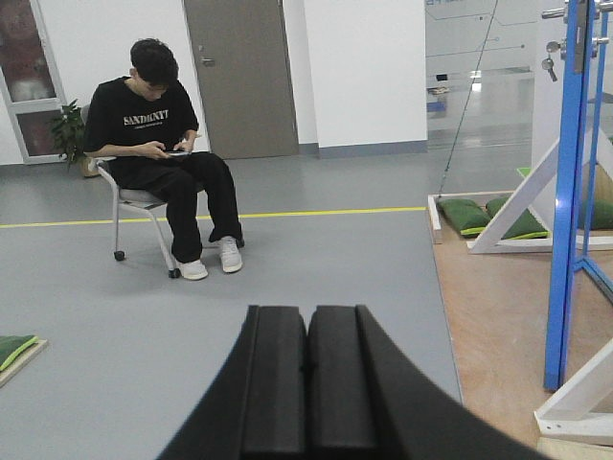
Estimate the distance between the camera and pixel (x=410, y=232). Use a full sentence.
The distance between the lens and pixel (x=410, y=232) is 2.57m.
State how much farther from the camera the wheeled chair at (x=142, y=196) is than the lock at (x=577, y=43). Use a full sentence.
The difference in camera distance, the wheeled chair at (x=142, y=196) minus the lock at (x=577, y=43), is 1.20m.
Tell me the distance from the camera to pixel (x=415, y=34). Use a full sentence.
The depth at pixel (x=415, y=34) is 3.89m.
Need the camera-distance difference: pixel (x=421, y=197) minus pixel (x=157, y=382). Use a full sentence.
From the camera, pixel (x=421, y=197) is more distant than pixel (x=157, y=382) by 1.46m.
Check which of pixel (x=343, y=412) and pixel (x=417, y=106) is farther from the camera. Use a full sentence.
Of pixel (x=343, y=412) and pixel (x=417, y=106), the more distant from the viewpoint is pixel (x=417, y=106).
